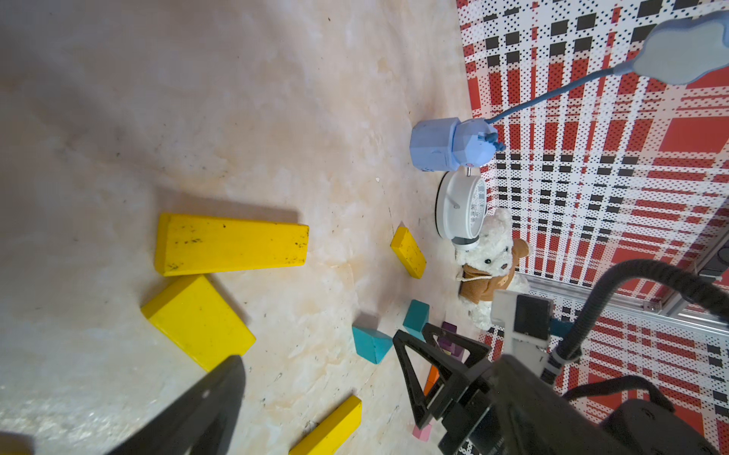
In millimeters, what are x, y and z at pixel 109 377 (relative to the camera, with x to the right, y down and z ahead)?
(-128, 71, 127)

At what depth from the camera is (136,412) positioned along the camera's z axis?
0.137m

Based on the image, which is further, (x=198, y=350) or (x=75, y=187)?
(x=198, y=350)

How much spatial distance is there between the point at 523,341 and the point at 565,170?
0.525 metres

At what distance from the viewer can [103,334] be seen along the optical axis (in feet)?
0.405

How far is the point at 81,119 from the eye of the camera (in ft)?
0.357

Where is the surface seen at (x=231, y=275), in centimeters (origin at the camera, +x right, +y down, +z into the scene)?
(-9.0, 3.1, 17.0)

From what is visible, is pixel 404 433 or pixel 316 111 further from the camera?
pixel 404 433

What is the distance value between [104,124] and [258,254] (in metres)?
0.092

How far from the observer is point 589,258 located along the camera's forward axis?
2.415 feet

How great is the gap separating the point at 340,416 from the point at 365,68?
33.3cm

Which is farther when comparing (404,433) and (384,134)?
(404,433)

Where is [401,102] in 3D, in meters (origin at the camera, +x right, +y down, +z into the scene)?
(0.040, -0.136, 0.302)

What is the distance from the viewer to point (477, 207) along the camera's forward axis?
471 millimetres

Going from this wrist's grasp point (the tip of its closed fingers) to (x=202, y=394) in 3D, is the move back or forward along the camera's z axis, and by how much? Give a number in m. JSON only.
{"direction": "back", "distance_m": 0.022}

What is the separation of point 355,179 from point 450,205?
0.215m

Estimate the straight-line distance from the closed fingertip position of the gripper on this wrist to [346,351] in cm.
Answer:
20.3

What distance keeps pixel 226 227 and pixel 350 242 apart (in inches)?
5.22

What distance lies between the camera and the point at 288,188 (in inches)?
7.69

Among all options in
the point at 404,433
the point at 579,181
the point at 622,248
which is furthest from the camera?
the point at 622,248

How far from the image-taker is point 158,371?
143 millimetres

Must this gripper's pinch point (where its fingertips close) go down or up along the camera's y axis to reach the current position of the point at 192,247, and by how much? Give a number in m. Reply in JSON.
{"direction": "up", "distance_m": 0.040}

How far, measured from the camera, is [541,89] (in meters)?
0.485

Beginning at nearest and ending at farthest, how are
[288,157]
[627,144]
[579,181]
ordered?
[288,157] → [627,144] → [579,181]

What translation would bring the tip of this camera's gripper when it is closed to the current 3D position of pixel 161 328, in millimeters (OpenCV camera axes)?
(-105, -2, 34)

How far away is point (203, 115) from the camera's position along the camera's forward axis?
0.145 metres

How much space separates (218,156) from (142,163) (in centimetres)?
3.6
